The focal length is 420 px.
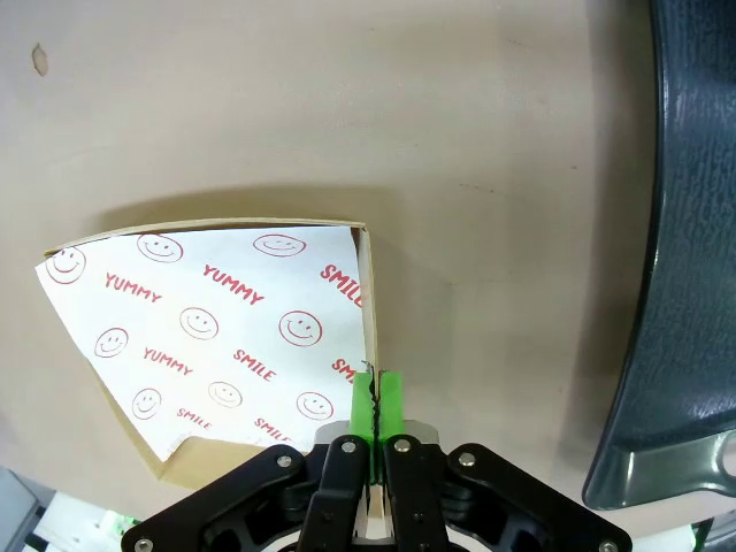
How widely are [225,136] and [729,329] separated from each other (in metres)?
0.22

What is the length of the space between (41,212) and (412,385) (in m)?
0.20

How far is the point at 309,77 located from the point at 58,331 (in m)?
0.20

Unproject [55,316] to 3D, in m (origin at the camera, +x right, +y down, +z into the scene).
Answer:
(-0.176, 0.017, 0.188)

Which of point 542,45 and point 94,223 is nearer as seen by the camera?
point 542,45

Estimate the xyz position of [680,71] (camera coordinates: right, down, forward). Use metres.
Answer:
(0.102, -0.070, 0.096)

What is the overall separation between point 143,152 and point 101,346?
89mm

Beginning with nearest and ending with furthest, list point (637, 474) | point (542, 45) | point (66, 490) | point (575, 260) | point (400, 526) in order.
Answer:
point (400, 526) < point (542, 45) < point (575, 260) < point (637, 474) < point (66, 490)

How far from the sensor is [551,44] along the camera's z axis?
10.5cm

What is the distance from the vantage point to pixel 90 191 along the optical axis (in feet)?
0.49

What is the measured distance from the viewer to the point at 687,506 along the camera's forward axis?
0.678 ft

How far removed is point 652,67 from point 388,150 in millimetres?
96

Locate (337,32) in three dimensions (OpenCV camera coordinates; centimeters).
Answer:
(-1.0, -7.8, 11.2)

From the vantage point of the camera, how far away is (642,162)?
4.60 inches

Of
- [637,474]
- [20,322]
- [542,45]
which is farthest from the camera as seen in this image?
[20,322]

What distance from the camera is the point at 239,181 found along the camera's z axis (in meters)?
0.14

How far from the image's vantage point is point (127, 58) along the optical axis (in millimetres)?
120

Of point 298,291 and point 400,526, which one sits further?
point 298,291

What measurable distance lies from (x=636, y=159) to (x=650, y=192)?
1.4 cm

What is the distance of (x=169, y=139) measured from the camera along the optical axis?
0.14m

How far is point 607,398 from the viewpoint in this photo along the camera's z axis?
16.5cm

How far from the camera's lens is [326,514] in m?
0.08
